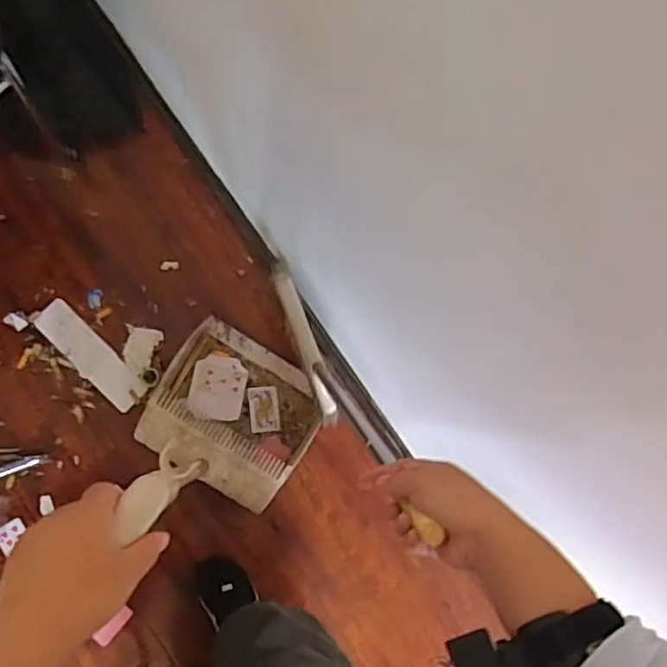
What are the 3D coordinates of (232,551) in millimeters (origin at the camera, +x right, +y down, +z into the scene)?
(-185, 404, 1190)

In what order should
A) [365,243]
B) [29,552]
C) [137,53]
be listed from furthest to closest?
[137,53]
[365,243]
[29,552]

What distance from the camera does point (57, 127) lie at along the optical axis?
4.147 feet

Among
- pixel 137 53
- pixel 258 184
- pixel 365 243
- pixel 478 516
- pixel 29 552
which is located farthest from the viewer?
pixel 137 53

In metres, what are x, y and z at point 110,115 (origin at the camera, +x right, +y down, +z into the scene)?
(-0.415, -0.389, 1.295)

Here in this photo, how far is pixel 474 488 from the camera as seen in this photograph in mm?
495

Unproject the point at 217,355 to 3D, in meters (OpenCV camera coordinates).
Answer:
(-0.216, 0.046, 1.242)

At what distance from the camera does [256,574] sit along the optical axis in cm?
117.7

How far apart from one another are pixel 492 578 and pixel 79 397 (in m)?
0.943

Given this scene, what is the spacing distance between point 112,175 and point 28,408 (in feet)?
1.493

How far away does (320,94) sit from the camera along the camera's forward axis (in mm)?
856

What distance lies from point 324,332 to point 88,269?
1.474 feet

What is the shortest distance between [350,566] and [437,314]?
0.565m

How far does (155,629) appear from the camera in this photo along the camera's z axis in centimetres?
116.4

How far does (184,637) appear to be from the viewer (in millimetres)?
1161

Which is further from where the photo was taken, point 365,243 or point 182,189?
point 182,189

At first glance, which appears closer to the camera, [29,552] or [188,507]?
[29,552]

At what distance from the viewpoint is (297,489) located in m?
1.223

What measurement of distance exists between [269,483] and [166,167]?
622 millimetres

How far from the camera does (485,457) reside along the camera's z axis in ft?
3.055

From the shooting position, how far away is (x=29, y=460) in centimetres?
114.8

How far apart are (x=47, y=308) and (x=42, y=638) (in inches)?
38.15
